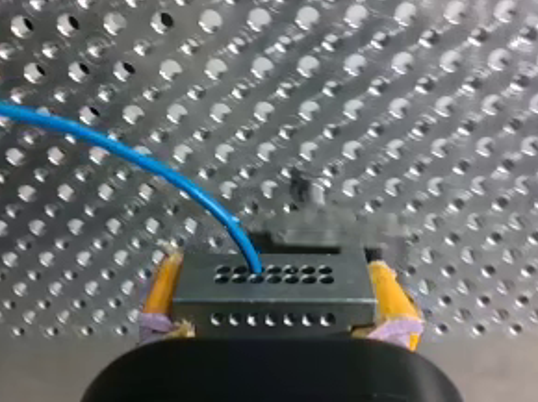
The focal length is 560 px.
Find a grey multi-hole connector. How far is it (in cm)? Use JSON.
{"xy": [310, 297], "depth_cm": 11.2}
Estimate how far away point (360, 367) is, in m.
0.08
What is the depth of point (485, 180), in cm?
26.6
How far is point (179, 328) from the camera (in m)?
0.11
